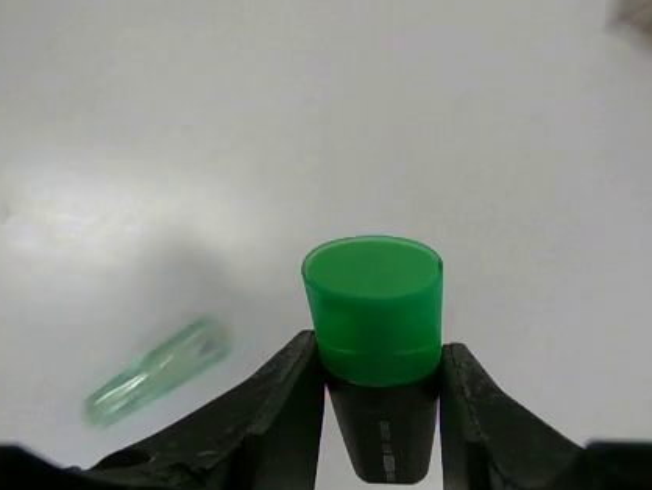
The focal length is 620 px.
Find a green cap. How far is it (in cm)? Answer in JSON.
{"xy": [372, 286], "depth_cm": 11.2}
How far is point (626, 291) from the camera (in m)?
0.485
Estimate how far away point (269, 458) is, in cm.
9.7
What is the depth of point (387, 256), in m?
0.119
